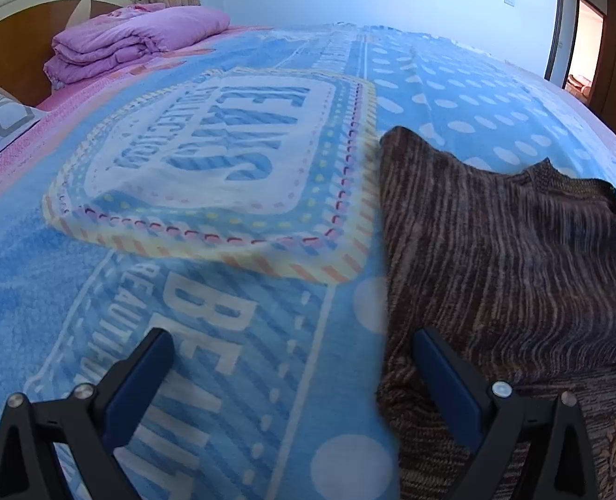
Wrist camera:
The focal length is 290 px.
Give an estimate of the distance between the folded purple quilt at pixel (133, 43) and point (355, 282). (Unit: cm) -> roughly 78.7 centimetres
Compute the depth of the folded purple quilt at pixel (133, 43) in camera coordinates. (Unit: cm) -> roughly 47.5 centimetres
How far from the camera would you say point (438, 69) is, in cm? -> roughly 39.7 centimetres
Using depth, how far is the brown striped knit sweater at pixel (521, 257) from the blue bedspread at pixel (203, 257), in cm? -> roughly 16.6 centimetres
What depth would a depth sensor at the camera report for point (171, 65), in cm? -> roughly 40.0 centimetres
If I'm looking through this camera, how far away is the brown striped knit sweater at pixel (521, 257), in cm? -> roughly 12.2 centimetres
